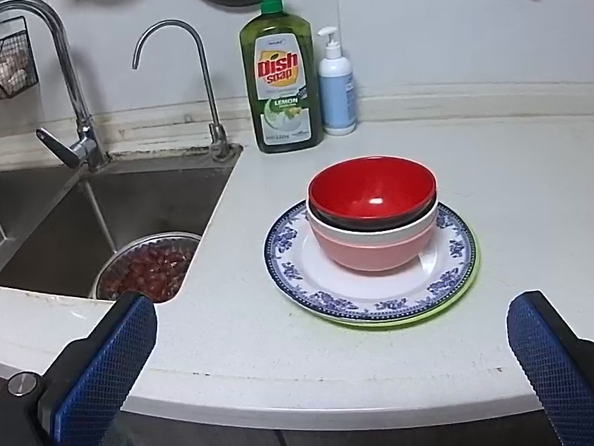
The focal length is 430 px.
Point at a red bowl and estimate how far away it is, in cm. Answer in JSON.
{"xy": [357, 190], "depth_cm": 46.2}
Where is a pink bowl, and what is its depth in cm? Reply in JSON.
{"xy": [392, 257], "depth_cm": 38.5}
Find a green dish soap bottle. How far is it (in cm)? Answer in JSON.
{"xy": [276, 43], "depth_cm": 61.7}
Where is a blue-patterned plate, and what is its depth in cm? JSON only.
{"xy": [412, 291], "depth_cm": 38.7}
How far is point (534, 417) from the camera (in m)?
0.323
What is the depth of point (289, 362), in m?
0.351
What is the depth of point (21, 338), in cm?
36.4
